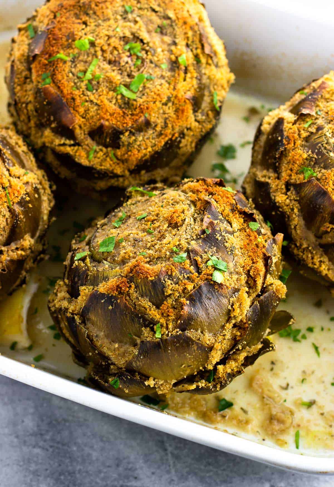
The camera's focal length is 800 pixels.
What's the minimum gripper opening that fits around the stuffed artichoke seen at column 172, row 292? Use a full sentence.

Measured across, the stuffed artichoke seen at column 172, row 292 comes to 100 millimeters.

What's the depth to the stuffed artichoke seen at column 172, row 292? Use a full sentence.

The range from the camera to the stuffed artichoke seen at column 172, row 292 is 328 millimeters.

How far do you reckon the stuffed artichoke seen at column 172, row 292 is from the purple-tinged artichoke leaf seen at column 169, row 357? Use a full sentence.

The vector from the stuffed artichoke seen at column 172, row 292 to the purple-tinged artichoke leaf seen at column 169, row 357 has a length of 27 millimeters.

